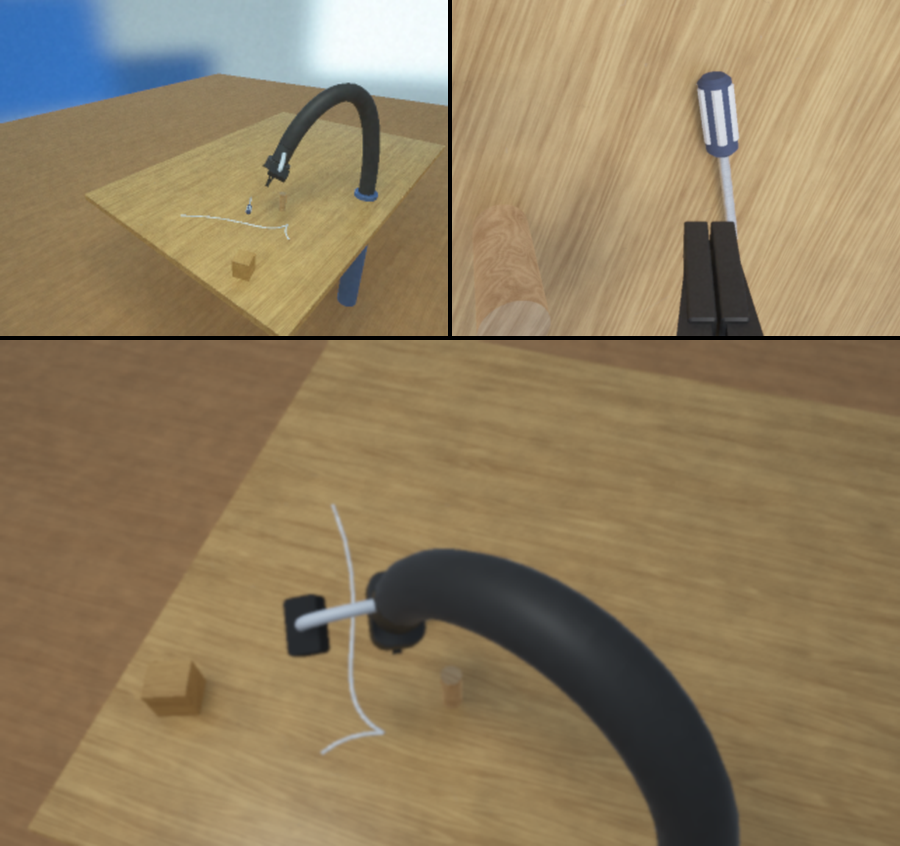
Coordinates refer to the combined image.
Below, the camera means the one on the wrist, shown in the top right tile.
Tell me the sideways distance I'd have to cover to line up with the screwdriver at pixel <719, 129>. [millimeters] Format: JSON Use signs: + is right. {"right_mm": 18}
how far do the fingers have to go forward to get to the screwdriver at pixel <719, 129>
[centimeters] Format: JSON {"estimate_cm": 12.9}
